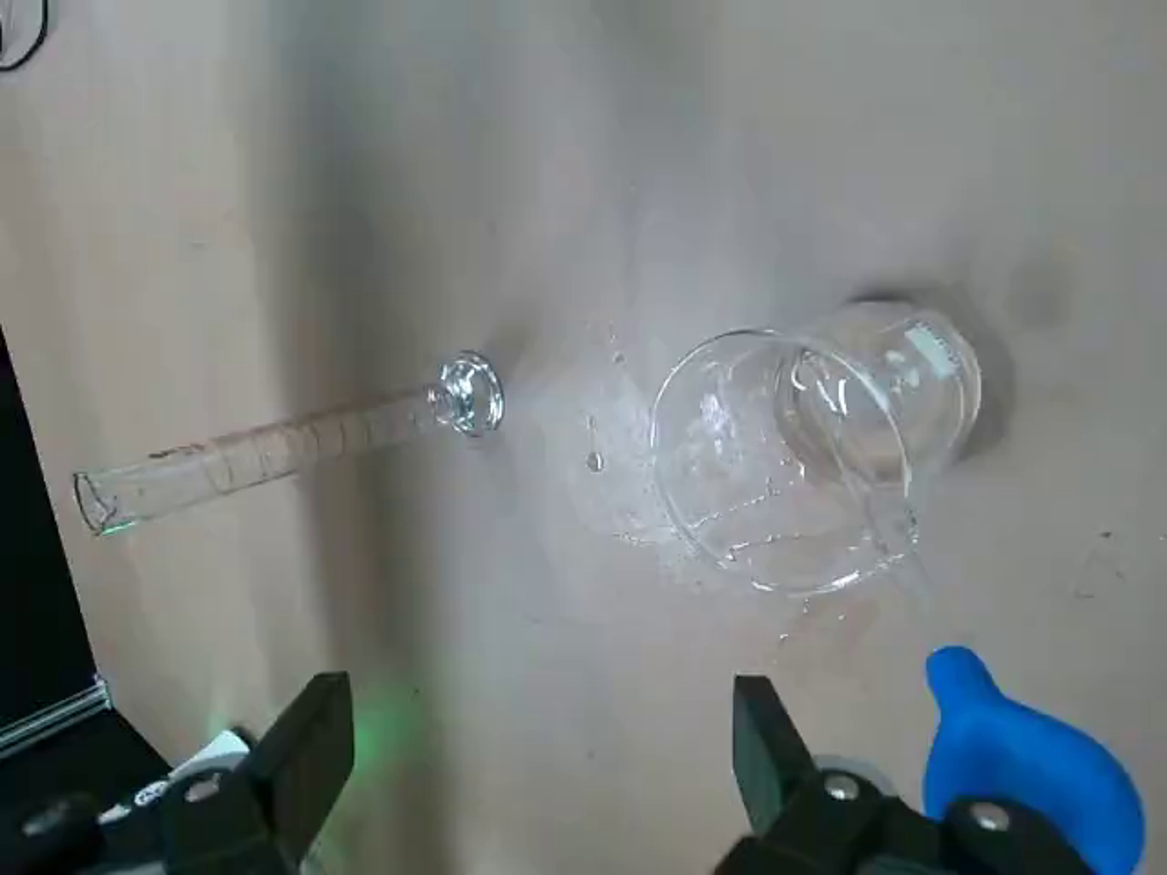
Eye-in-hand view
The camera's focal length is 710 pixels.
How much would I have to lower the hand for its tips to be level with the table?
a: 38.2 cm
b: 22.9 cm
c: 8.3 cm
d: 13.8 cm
b

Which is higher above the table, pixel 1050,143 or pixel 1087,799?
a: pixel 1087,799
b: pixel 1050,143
a

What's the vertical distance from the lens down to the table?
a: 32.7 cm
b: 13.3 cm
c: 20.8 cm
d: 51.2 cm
a

